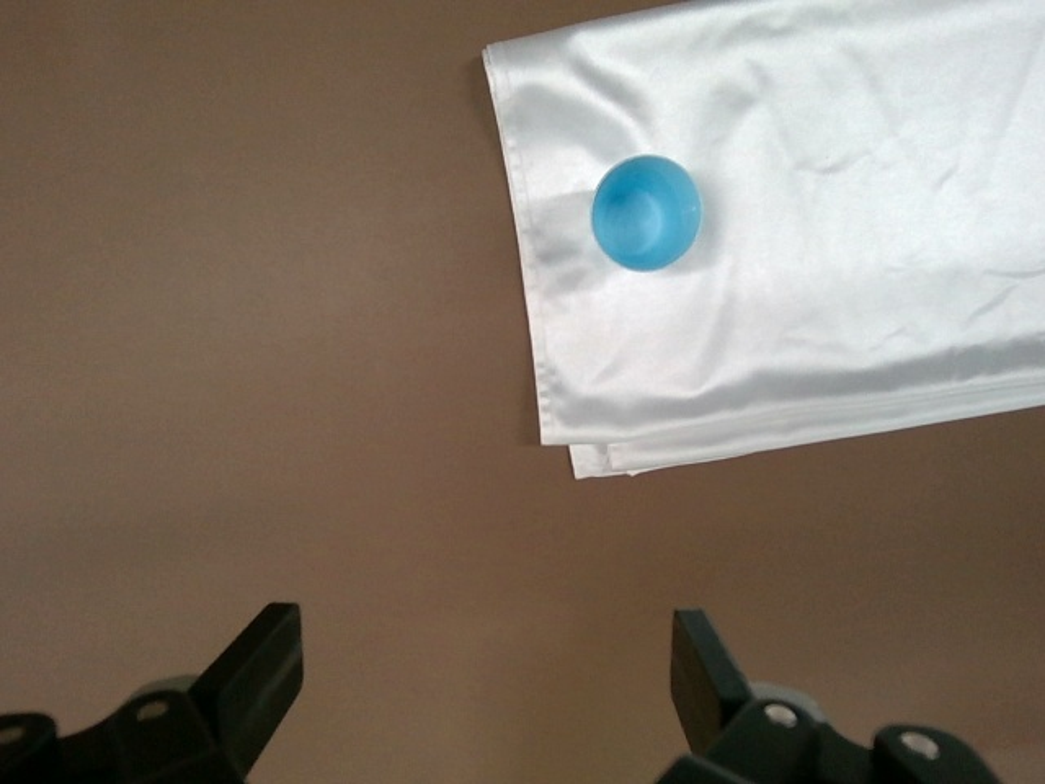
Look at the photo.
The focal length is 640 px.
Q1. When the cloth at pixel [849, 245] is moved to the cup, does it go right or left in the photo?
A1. Left

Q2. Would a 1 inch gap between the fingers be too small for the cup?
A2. Yes

